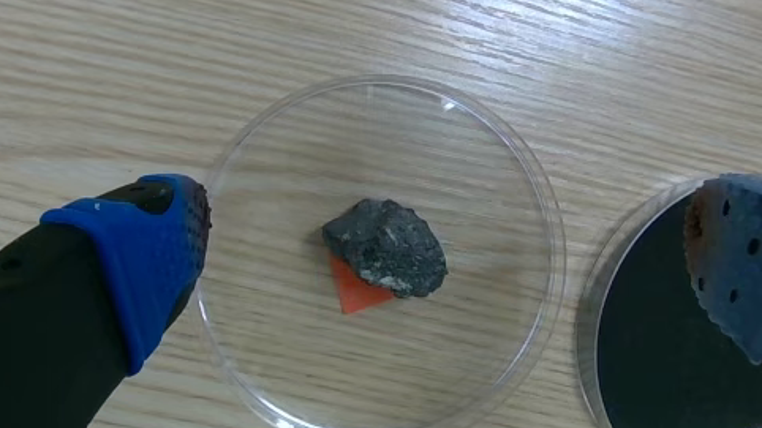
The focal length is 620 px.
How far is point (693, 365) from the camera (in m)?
0.174
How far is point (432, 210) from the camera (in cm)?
16.6
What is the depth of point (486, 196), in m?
0.168
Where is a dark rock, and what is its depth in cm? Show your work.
Pixel: (384, 242)
Edges: (350, 208), (433, 291)
Size in pixels = √((433 − 350)² + (291 − 208)²) = 117 px
True size ≈ 3.0 cm
Depth = focal length × true size / size in pixels = 620 × 3.0 / 117 = 15.9 cm
